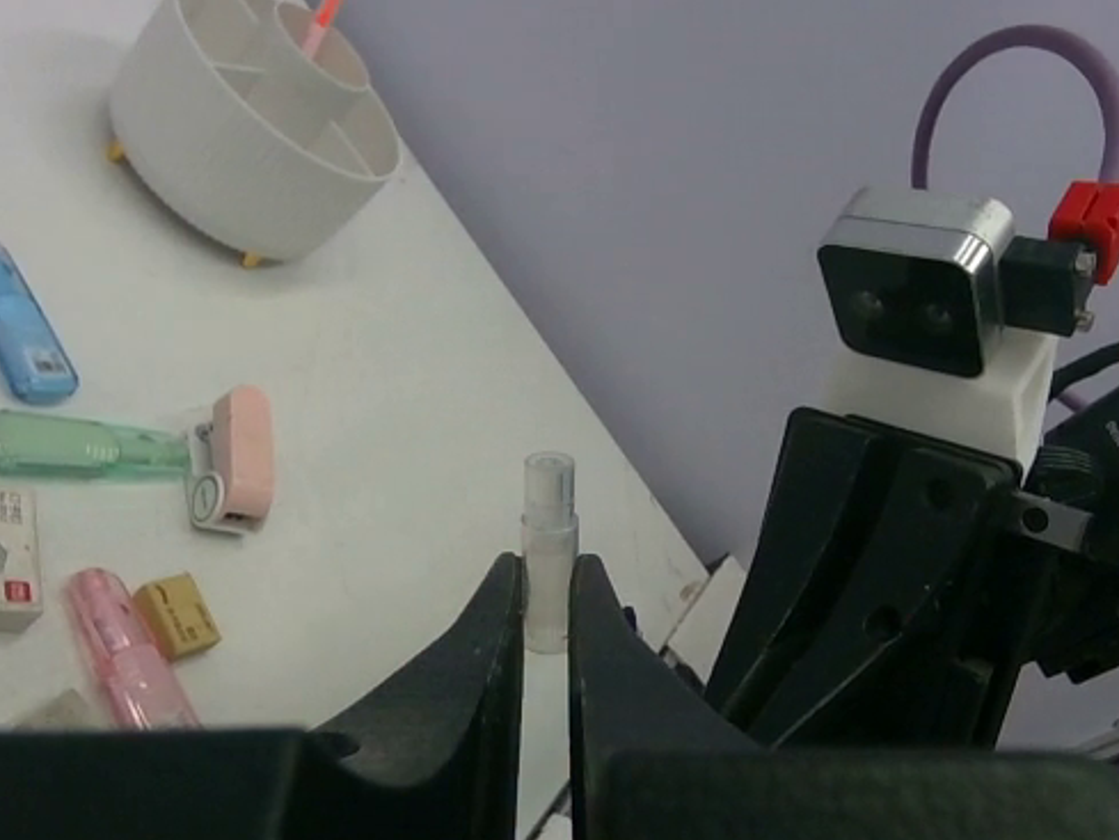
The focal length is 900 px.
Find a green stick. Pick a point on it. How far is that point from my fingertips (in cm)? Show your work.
Where the fingertips would meet: pixel (541, 621), depth ~ 14.8 cm
Green stick: pixel (74, 447), depth ~ 36.3 cm
Ahead = object depth - fingertip depth = 36.3 - 14.8 = 21.5 cm
Right of the fingertips ~ -20.4 cm
Down from the fingertips ~ -3.5 cm
Total distance = sqrt(ahead**2 + right**2 + down**2) = sqrt(21.5**2 + (-20.4)**2 + (-3.5)**2) = 29.8 cm
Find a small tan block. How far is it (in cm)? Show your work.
Pixel: (181, 612)
Edges: (156, 579), (194, 655)
Apparent size = sqrt((194 - 156)**2 + (655 - 579)**2) = 85 px
Real size ~ 3.5 cm
Depth = focal length * real size / apparent size = 900 * 3.5 / 85 = 37.1 cm
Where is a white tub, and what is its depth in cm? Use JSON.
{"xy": [223, 147], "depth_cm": 45.9}
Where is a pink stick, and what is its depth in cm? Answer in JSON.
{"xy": [127, 646], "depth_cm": 33.5}
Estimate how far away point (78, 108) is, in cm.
49.4
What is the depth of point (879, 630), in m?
0.208
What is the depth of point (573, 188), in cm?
80.0
